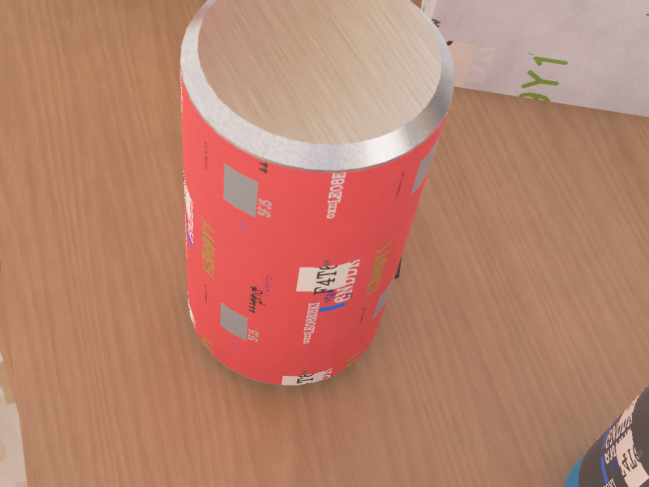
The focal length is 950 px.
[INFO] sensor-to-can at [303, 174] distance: 210mm
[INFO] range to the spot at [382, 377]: 313mm
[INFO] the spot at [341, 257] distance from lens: 241mm
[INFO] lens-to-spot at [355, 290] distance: 261mm
